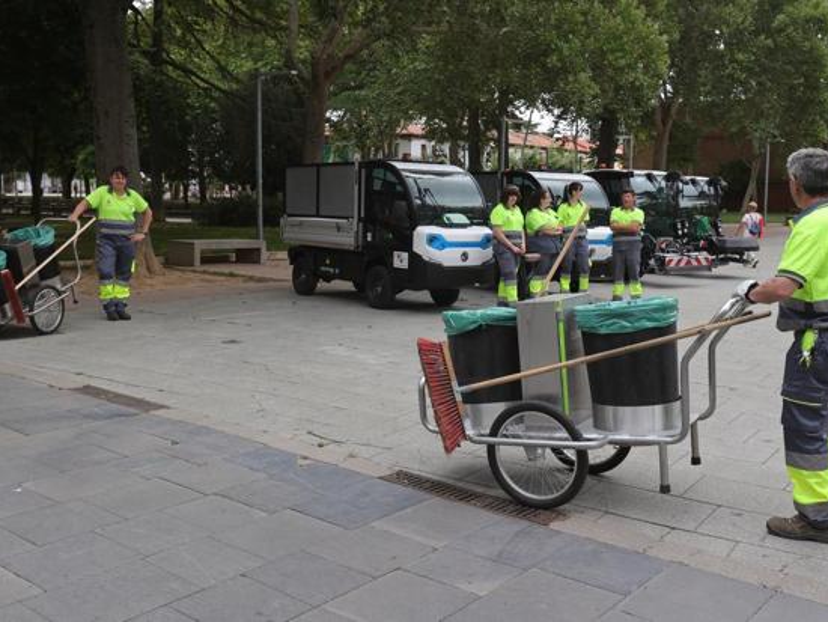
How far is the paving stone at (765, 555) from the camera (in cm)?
418.4
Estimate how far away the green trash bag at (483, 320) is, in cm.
499.6
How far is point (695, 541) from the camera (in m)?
4.352
